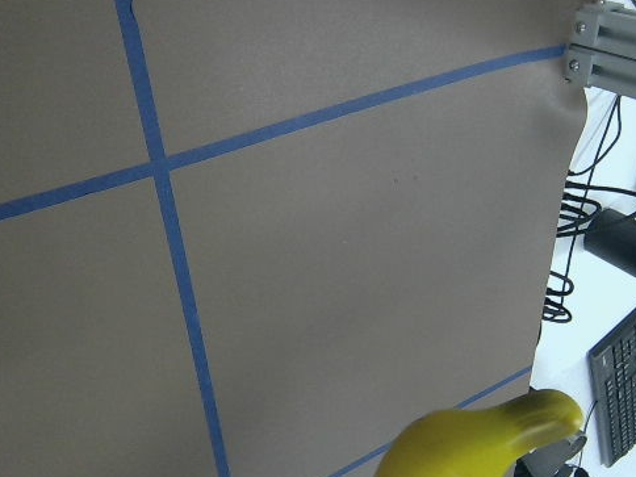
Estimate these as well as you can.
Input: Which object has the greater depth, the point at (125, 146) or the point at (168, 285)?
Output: The point at (168, 285)
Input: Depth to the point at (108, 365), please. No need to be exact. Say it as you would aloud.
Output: Seventeen inches
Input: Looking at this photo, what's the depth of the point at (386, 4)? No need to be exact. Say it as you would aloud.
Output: Sixteen inches
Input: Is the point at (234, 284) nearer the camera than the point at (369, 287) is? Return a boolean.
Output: True
